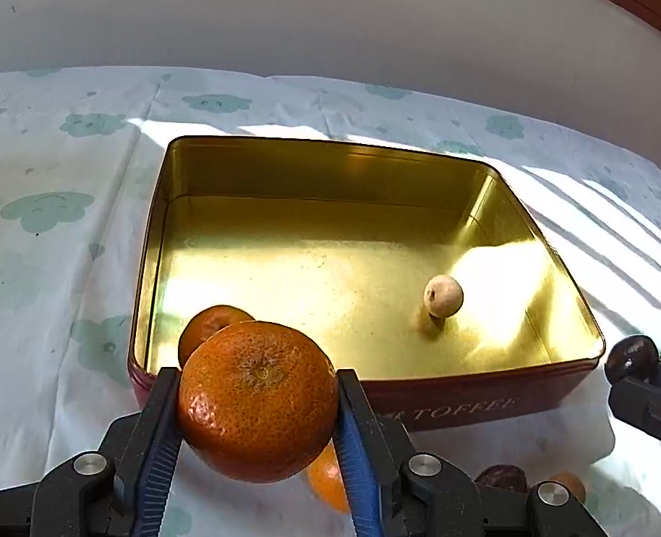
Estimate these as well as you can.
- Compare pixel column 354, row 344 with pixel column 306, row 147: which one is closer to the camera?
= pixel column 354, row 344
- Estimate the camera's range to pixel column 320, row 383. Answer in inches. No need to be exact. Digits only.
= 4
- Depth to pixel column 573, row 220, please. Answer in inches. No need to be exact. Digits only.
= 15
- How far apart, point to point, are pixel column 320, row 383 and pixel column 354, row 344, in inches? No need to be exact. Digits only.
= 5
